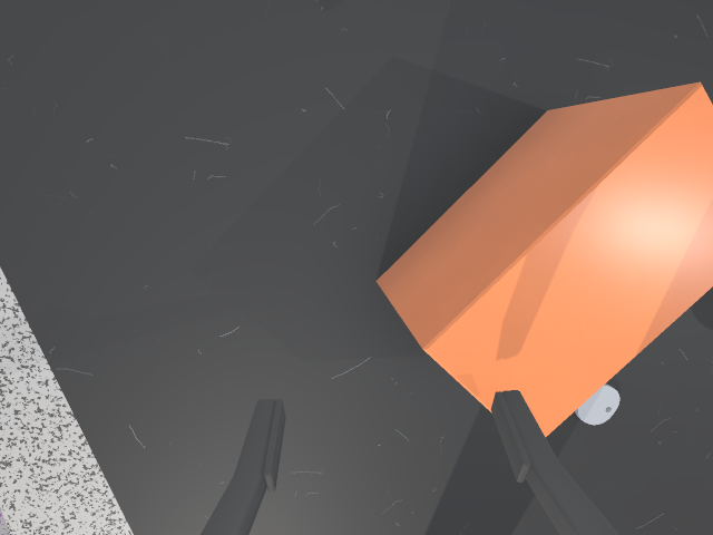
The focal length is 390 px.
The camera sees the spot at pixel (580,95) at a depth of 18.6 centimeters.
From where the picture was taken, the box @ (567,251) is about 12.3 centimeters away.
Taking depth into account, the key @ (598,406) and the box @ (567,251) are 16.5 centimeters apart.
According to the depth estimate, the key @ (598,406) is 23.7 centimeters from the camera.
